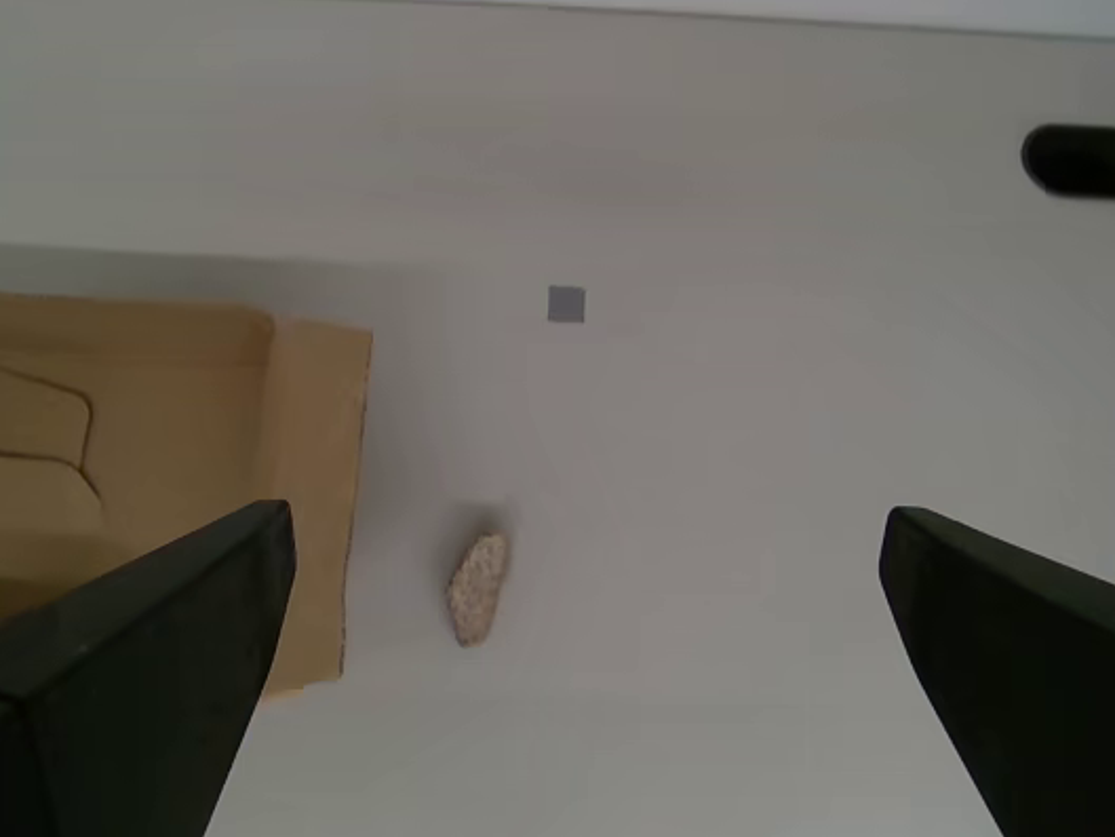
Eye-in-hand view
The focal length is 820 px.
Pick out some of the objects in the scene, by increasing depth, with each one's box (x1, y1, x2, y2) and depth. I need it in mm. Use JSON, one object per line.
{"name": "brown rock", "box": [447, 533, 510, 647], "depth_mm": 472}
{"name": "small gray square", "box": [548, 285, 586, 323], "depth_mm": 548}

